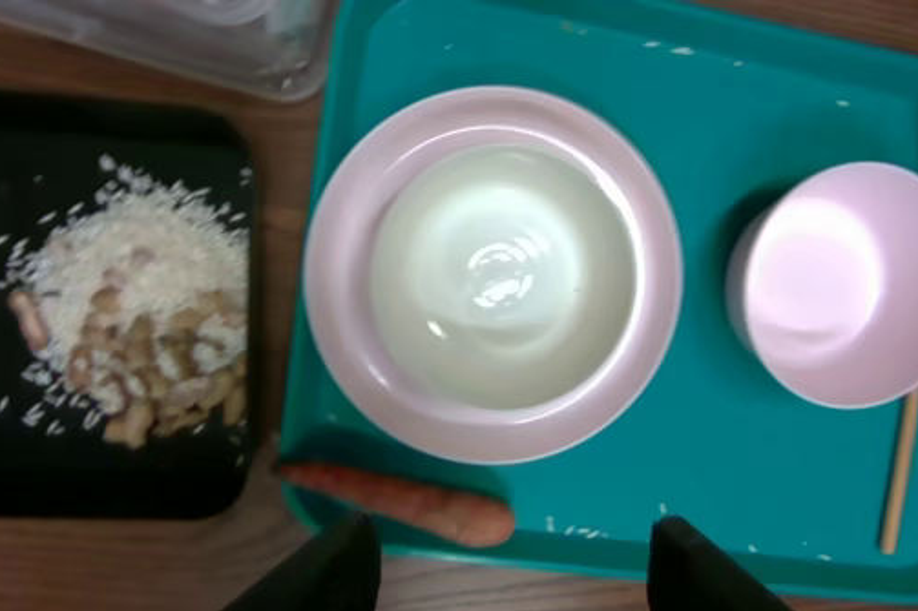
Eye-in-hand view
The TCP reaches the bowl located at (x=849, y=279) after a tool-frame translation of 18.6cm to the right, 4.7cm down and 23.8cm forward.
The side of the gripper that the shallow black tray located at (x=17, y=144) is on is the left.
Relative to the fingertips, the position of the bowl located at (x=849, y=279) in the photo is higher.
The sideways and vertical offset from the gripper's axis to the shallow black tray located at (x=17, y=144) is 23.8cm to the left and 2.8cm up.
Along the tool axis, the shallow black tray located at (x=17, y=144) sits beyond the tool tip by 21.8cm.
